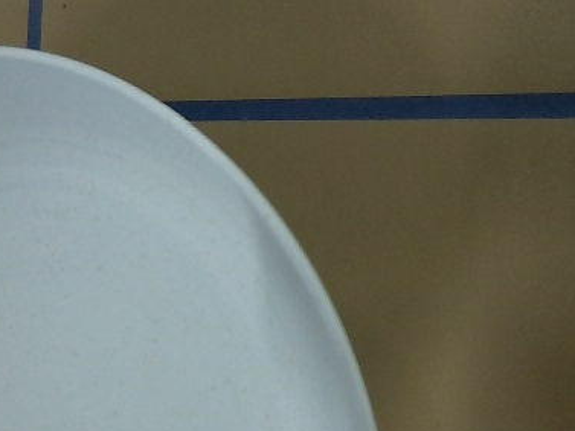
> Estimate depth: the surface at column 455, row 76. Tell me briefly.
28.6 centimetres or so.
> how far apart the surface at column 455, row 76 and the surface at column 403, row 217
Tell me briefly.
That's roughly 6.3 centimetres.
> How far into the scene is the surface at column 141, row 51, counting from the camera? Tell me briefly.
Roughly 35.5 centimetres from the viewpoint.
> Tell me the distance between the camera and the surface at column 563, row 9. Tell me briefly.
26.7 centimetres or so.
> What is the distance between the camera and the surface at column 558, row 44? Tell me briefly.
It's about 26.8 centimetres away.
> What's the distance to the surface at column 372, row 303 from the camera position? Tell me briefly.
Roughly 30.5 centimetres from the viewpoint.
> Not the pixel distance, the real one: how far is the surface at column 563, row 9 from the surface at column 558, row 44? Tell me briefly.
Straight line: 1.4 centimetres.
